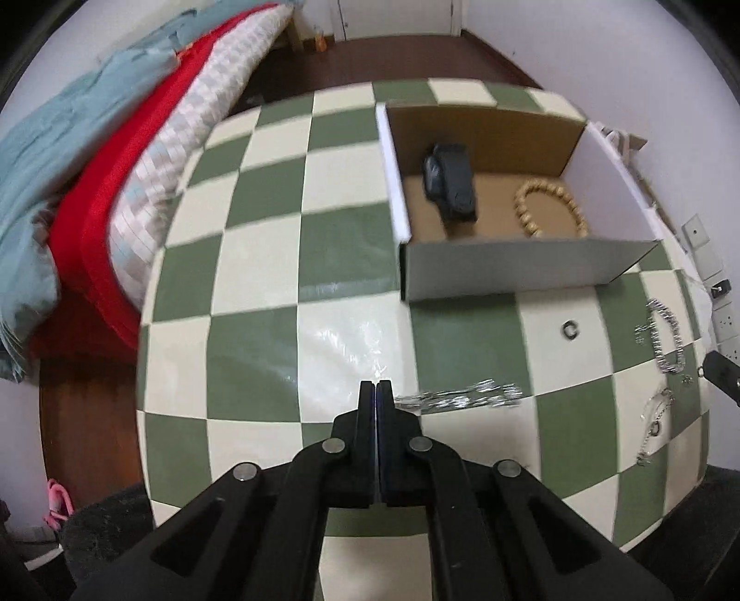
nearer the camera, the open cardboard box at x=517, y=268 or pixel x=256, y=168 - The open cardboard box at x=517, y=268.
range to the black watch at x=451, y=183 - 15.9 centimetres.
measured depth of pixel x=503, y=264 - 14.1 centimetres.
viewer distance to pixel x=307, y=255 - 20.7 centimetres.
